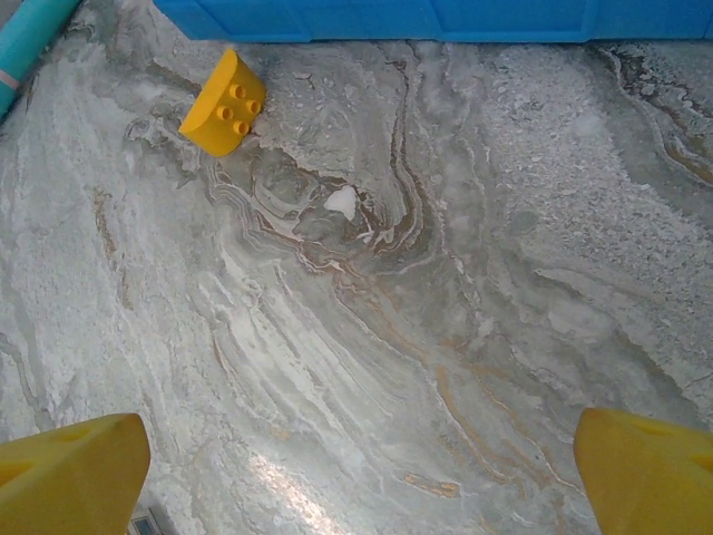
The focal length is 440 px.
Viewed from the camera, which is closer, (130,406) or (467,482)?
(467,482)

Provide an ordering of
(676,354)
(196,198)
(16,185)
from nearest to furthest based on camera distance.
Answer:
1. (676,354)
2. (196,198)
3. (16,185)

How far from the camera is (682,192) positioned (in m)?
0.18

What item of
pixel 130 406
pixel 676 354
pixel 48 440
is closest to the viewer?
pixel 48 440

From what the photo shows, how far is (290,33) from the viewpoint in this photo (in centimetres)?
26.5

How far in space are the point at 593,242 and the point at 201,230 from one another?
0.23 meters

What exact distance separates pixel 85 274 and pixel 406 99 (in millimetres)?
263

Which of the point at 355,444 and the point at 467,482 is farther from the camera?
the point at 355,444

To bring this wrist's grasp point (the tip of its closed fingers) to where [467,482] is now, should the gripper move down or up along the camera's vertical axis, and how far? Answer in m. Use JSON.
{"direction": "down", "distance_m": 0.053}

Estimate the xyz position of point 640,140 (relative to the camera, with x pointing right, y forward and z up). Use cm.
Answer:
(12.5, 19.0, 5.6)

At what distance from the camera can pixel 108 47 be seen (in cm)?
40.7

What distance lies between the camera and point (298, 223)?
0.834 ft

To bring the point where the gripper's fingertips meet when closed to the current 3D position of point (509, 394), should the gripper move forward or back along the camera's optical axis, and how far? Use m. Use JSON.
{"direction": "forward", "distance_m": 0.089}

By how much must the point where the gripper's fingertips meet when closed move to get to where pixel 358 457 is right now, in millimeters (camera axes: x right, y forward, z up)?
(-1, 107, -52)

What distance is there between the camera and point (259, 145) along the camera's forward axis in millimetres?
286

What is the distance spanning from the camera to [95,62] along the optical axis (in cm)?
40.9

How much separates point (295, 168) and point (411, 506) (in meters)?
0.19

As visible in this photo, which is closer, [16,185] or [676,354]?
[676,354]

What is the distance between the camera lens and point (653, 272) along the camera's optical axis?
174 millimetres

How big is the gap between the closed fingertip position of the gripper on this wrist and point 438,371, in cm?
11.0

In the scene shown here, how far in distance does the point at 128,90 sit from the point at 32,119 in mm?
137

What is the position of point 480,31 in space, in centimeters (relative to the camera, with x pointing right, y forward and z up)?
(5.9, 20.9, 11.5)

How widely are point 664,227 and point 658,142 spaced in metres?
0.04

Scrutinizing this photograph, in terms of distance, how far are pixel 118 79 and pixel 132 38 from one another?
4.4 cm

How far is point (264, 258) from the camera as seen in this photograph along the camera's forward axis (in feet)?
0.84

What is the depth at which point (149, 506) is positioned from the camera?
0.783ft

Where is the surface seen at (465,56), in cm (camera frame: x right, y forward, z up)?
(6.0, 24.1, 11.8)
